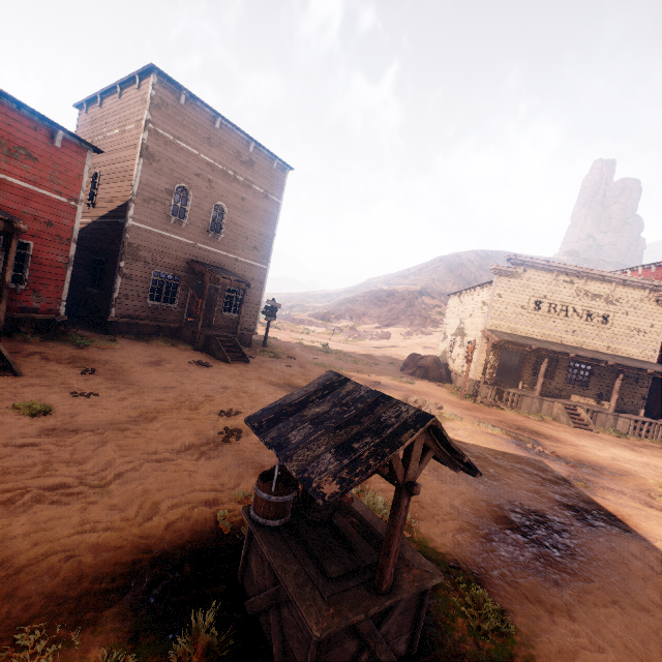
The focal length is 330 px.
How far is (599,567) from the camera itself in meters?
5.19

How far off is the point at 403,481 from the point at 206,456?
4383 mm

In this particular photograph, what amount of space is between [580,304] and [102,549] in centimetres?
2431

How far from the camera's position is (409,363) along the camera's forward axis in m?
25.4

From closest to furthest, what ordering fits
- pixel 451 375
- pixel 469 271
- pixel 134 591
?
pixel 134 591 → pixel 451 375 → pixel 469 271

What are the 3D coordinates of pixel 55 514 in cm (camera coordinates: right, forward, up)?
(-320, 384, -213)

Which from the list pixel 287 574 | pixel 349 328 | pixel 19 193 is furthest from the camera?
pixel 349 328

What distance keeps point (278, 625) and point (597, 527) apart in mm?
6985

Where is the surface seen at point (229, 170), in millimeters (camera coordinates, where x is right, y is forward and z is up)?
(-5146, 16719, 8124)

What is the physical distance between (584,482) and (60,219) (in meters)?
18.2

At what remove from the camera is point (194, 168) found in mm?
15320

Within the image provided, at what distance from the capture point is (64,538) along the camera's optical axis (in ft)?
11.6

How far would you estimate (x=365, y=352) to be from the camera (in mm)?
34312

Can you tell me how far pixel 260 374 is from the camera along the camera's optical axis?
13531 millimetres

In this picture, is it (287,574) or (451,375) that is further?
(451,375)

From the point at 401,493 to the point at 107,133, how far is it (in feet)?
65.0

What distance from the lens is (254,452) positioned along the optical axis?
6465mm

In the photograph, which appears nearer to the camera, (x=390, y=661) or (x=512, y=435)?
(x=390, y=661)

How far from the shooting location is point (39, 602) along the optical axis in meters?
2.91

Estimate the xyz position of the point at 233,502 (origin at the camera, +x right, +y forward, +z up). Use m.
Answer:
(-1.41, 4.77, -2.47)

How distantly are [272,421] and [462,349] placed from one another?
22745 millimetres

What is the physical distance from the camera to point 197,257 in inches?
639

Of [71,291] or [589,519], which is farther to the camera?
[71,291]
